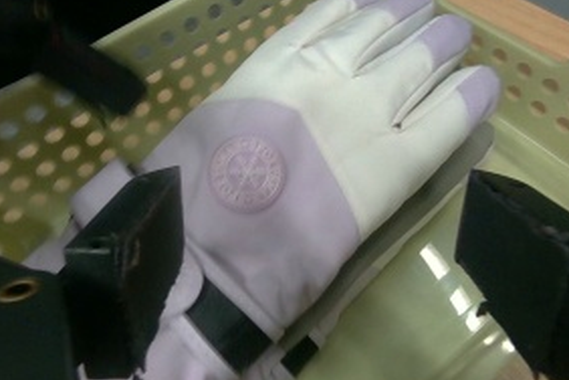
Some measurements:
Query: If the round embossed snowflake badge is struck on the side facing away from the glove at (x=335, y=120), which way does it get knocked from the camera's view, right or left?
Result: Right.
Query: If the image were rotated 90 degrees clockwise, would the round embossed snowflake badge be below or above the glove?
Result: Above.
